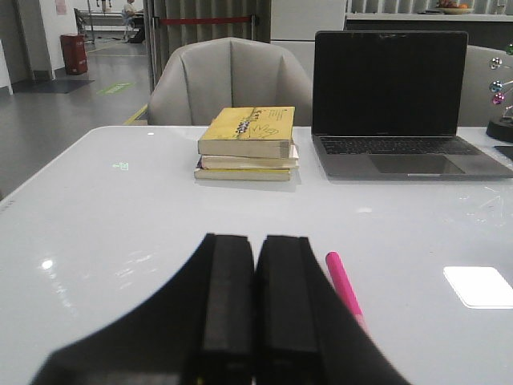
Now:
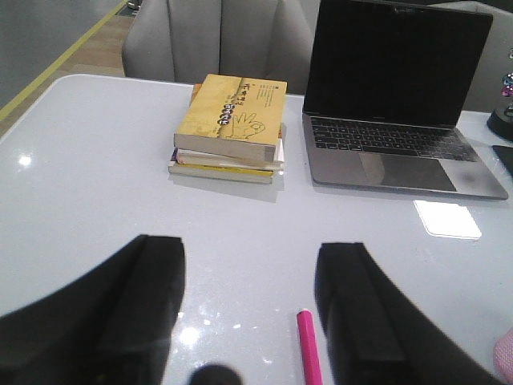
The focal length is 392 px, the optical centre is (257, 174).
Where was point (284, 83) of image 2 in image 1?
[292, 107]
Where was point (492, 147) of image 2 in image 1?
[495, 147]
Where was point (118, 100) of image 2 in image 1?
[145, 138]
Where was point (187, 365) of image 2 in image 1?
hidden
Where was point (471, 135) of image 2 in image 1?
[473, 141]
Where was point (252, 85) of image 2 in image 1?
[263, 110]
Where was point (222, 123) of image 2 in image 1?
[239, 132]
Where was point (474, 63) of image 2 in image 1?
[459, 75]
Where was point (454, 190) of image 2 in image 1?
[463, 173]
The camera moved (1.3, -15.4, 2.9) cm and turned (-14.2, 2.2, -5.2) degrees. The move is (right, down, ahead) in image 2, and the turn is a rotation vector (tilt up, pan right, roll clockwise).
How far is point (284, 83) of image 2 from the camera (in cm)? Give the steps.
Same point in image 1: (292, 107)
Lens distortion: small
Corrected for the turn = (292, 107) rotated by (14.2, -2.2, 5.2) degrees = (290, 4)
Shift in y = 4 − 83 = -79 px
Pixels from centre = 4 − 174 = -170 px
Depth = (focal length × move down − pixels from centre × move ahead) / shift = (392 × (-15.4) − (-170) × 2.9) / (-79) = (-6036.8 − (-493)) / (-79) = -5543.8 / (-79) = 70.2 cm
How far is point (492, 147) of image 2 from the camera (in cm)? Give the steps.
Same point in image 1: (495, 147)
Lens distortion: small
Corrected for the turn = (495, 147) rotated by (14.2, -2.2, 5.2) degrees = (490, 70)
Shift in y = 70 − 147 = -77 px
Pixels from centre = 70 − 174 = -104 px
Depth = (focal length × move down − pixels from centre × move ahead) / shift = (392 × (-15.4) − (-104) × 2.9) / (-77) = (-6036.8 − (-301.6)) / (-77) = -5735.2 / (-77) = 74.5 cm
